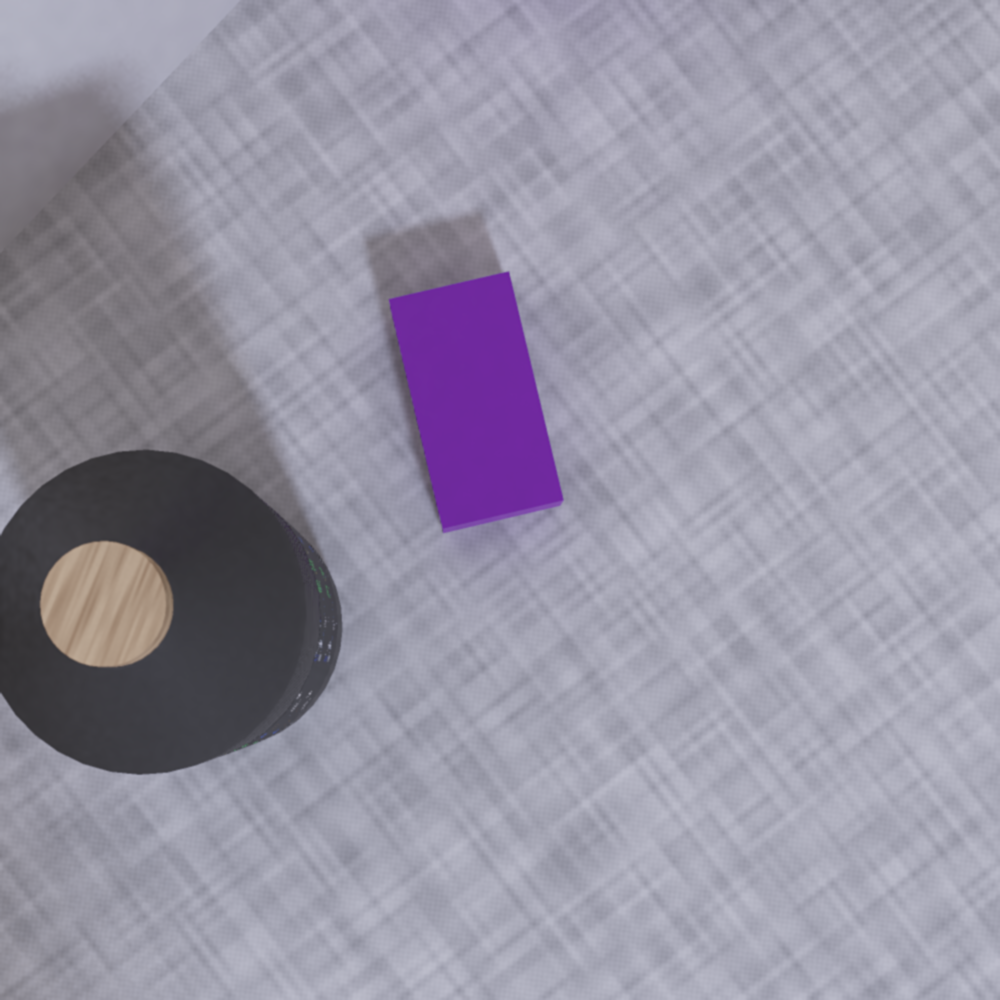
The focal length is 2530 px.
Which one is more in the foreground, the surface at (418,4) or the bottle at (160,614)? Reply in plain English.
In the comparison between the surface at (418,4) and the bottle at (160,614), the closer to the camera is the bottle at (160,614).
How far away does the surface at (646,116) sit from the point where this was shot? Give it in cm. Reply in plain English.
The photo places the surface at (646,116) at a depth of 93.3 centimeters.
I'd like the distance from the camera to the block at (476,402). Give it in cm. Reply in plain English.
The distance from the camera to the block at (476,402) comes out to 89.4 centimeters.
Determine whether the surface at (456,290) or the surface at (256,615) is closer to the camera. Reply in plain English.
The surface at (456,290) and the surface at (256,615) differ in depth, and the closer of them is the surface at (256,615).
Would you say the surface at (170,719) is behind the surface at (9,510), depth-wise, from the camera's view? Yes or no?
no
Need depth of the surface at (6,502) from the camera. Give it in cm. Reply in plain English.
The camera sees the surface at (6,502) at a depth of 91.9 centimeters.
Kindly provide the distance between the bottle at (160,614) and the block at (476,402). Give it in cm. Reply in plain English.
The real-world distance between the bottle at (160,614) and the block at (476,402) is approximately 30.2 centimeters.
